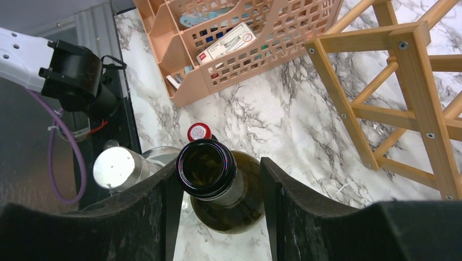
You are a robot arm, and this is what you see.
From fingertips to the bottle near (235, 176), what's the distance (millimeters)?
34

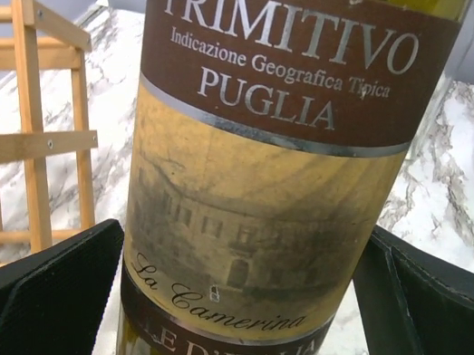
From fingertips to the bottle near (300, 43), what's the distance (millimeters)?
92

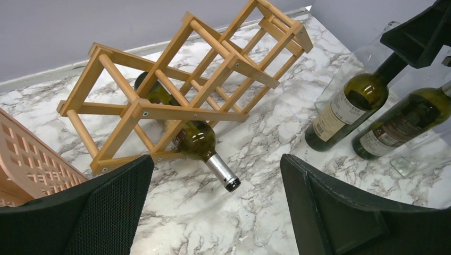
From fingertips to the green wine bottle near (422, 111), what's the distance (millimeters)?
445

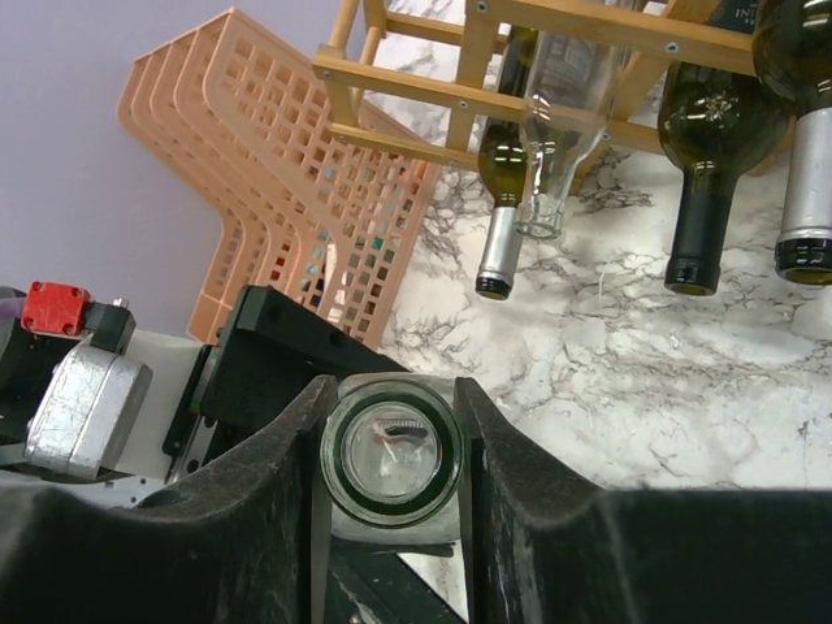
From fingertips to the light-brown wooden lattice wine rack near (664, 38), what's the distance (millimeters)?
250

